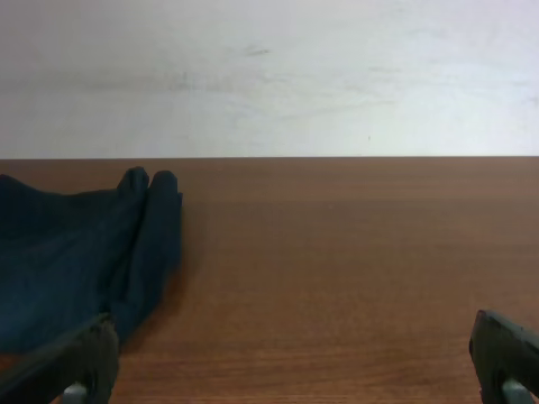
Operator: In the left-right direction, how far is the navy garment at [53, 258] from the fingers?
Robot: 0.205 m to the left, roughly.
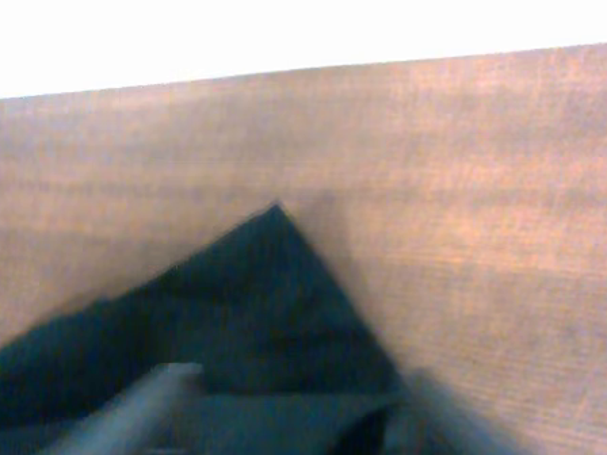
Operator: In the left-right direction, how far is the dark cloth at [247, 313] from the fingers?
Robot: 0.028 m to the left, roughly.
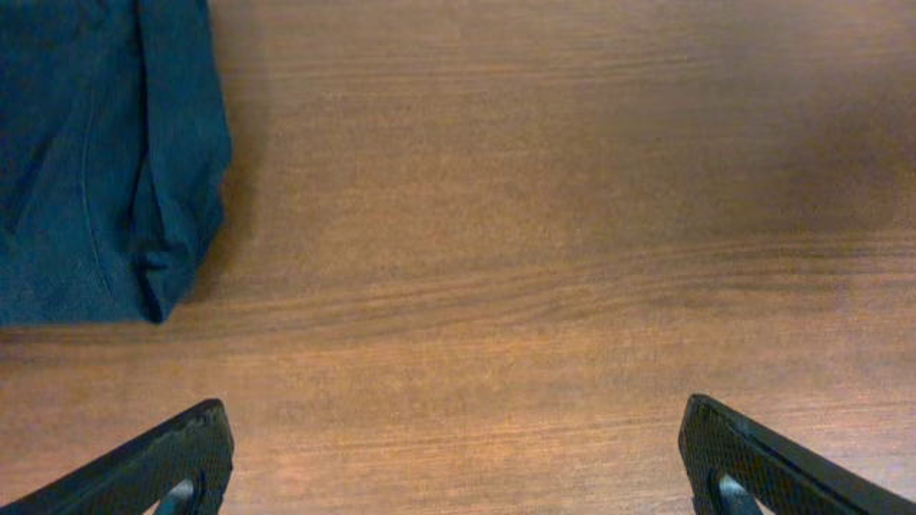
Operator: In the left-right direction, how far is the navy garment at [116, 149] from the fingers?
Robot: 0.196 m to the left, roughly.
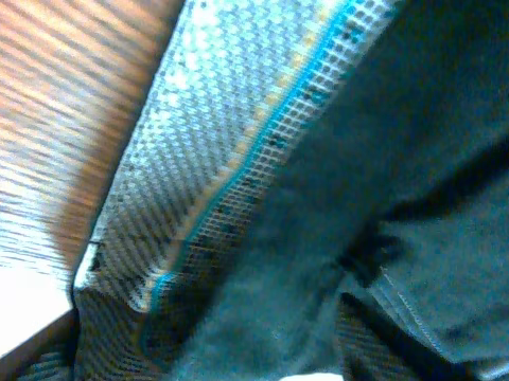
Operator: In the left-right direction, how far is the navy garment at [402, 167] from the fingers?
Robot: 0.045 m to the right, roughly.
